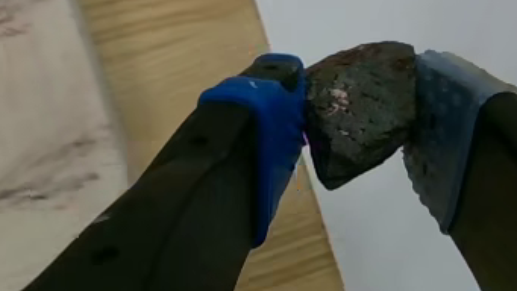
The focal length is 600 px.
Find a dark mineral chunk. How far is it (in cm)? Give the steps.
Location: (360, 109)
Edges: (360, 46), (360, 173)
Apparent span = 173 − 46 = 127 px
Physical span ≈ 2.8 cm
Distance = focal length × physical span / apparent span = 600 × 2.8 / 127 = 13.2 cm
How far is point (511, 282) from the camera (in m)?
0.101
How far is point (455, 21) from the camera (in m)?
0.189
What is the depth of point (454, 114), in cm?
11.3
